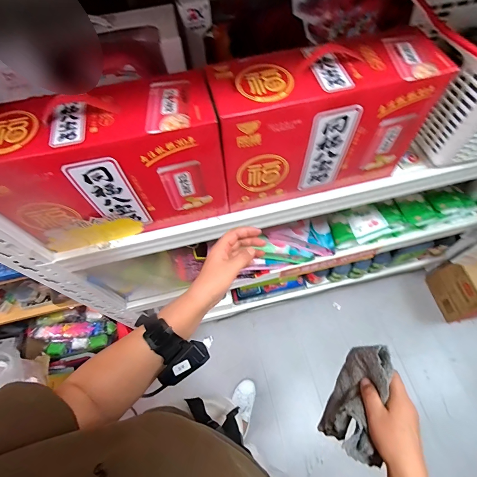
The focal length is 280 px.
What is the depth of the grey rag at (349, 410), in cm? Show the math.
Edges: (377, 344), (362, 463)
Physical size ≈ 17.4 cm
Size in pixels = sqrt((377 - 362)^2 + (463 - 344)^2) = 120 px
Depth = focal length * physical size / size in pixels = 280 * 17.4 / 120 = 40.6 cm
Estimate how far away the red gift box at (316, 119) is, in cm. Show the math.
Edges: (217, 116), (458, 68)
Physical size ≈ 45.7 cm
Size in pixels = sqrt((458 - 217)^2 + (116 - 68)^2) = 246 px
Depth = focal length * physical size / size in pixels = 280 * 45.7 / 246 = 52.0 cm
